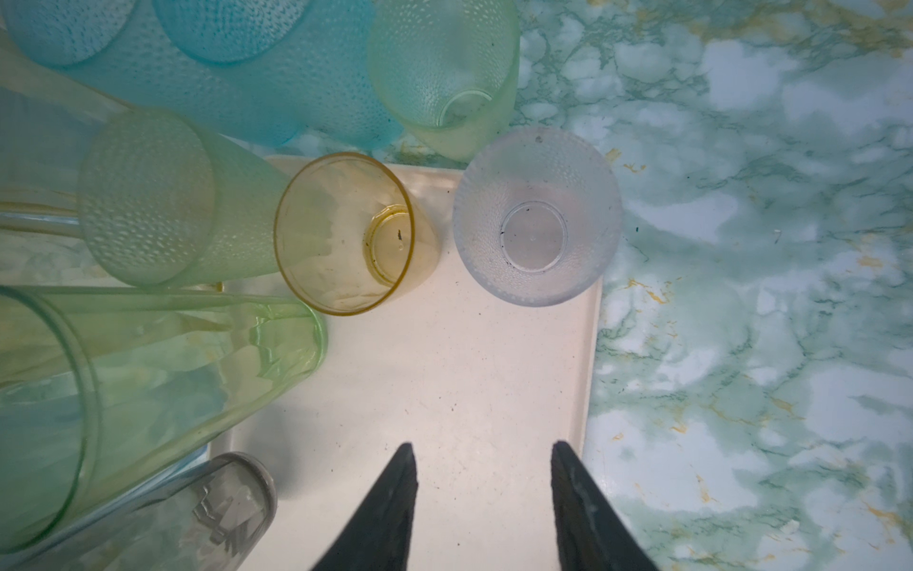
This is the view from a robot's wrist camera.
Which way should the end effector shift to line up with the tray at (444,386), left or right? left
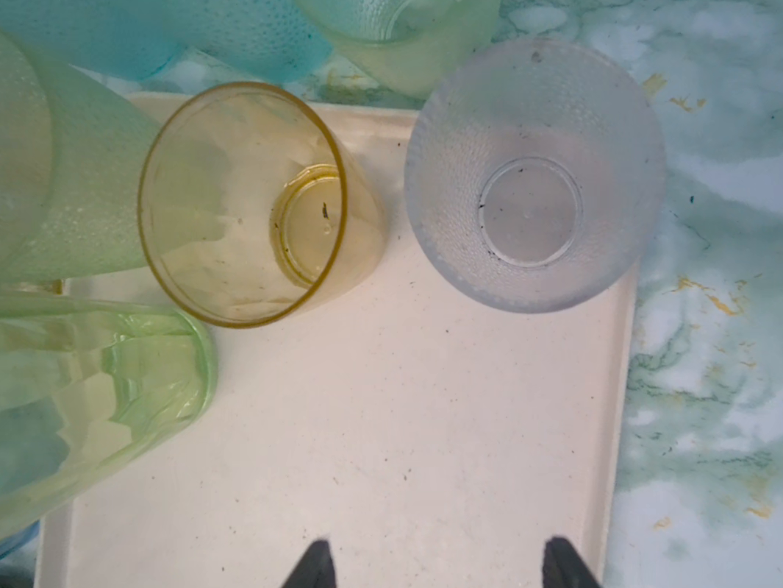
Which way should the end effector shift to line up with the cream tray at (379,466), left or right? left
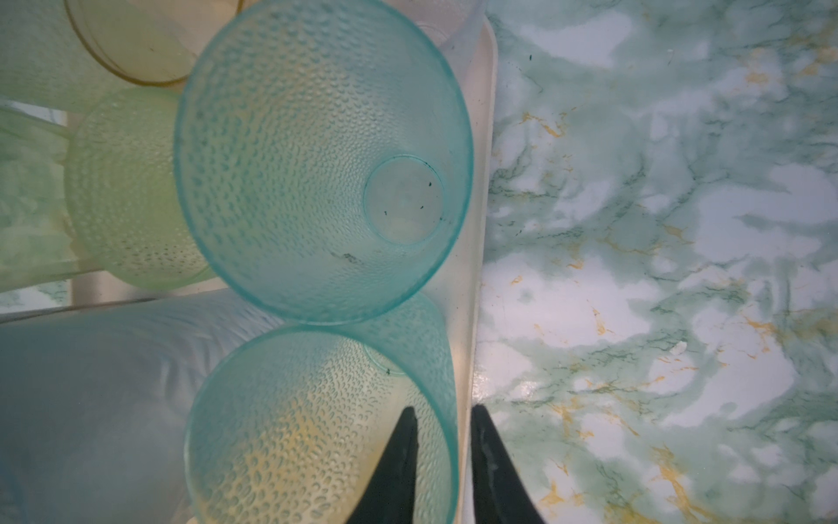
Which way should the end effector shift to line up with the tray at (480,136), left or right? right
